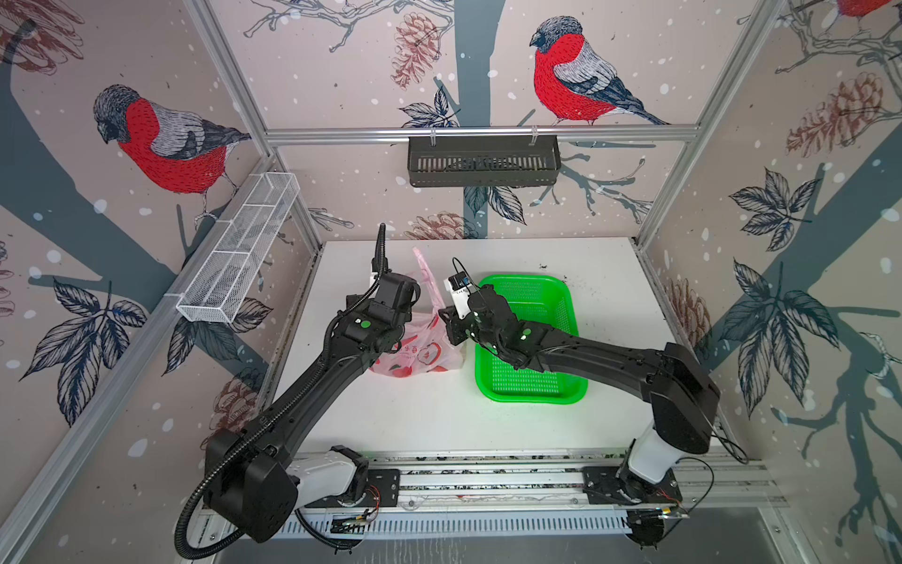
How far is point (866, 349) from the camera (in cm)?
55.7
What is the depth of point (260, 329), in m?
0.959
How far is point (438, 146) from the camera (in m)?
0.979
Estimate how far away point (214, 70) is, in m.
0.811
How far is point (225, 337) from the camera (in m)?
0.826
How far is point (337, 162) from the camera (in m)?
1.053
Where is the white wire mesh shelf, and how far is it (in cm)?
(238, 245), 81.0 cm
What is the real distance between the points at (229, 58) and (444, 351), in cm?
87.0
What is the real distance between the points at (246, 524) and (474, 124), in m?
0.969
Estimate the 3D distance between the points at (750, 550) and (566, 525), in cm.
36.0
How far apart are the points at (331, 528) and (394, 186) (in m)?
0.911
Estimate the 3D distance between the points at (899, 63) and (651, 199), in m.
0.654
